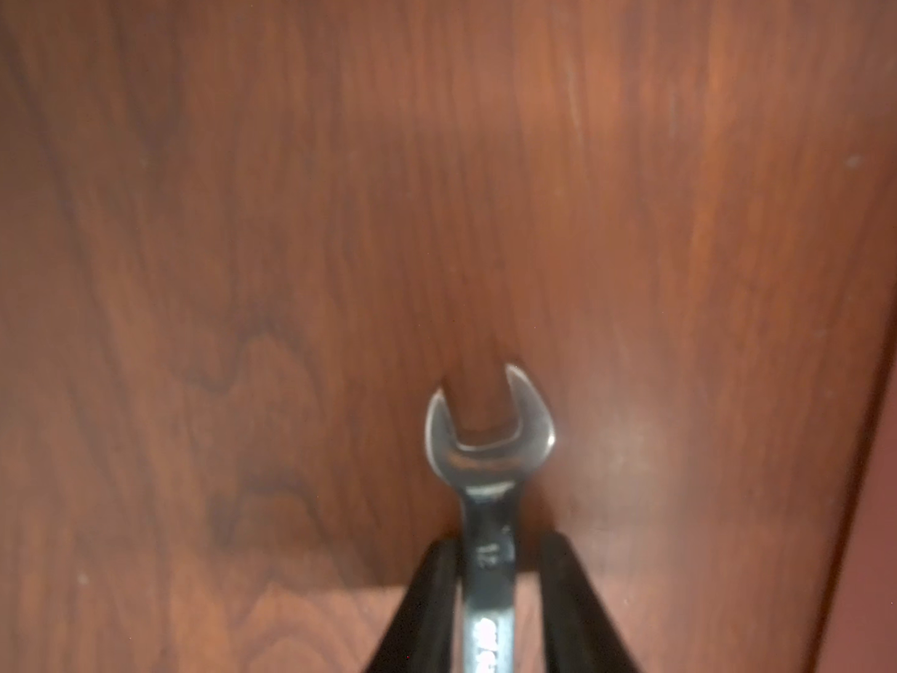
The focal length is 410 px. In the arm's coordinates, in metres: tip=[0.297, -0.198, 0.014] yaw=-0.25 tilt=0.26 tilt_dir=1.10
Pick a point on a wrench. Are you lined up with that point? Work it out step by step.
Wrench: pixel (487, 471)
Going straight down, the gripper lands at: (504, 542)
Error right in the image: about -0.004 m
Error up in the image: about 0.020 m
Image right, in the arm's axes = (cos(yaw), sin(yaw)) = (cos(-0.25), sin(-0.25)) = (0.969, -0.247)
Image up, in the arm's axes = (-sin(yaw), cos(yaw)) = (0.247, 0.969)
Move = error right * image right + error up * image up = -0.004 * (0.969, -0.247) + 0.020 * (0.247, 0.969) = (0.001, 0.020) m
New position = tip + move = (0.297, -0.198) + (0.001, 0.020) = (0.298, -0.178) m
Length of the move = sqrt(0.001^2 + 0.020^2) = 0.02002 m
Lined up (within 0.02 m)? 0.02002 >= 0.02, so no
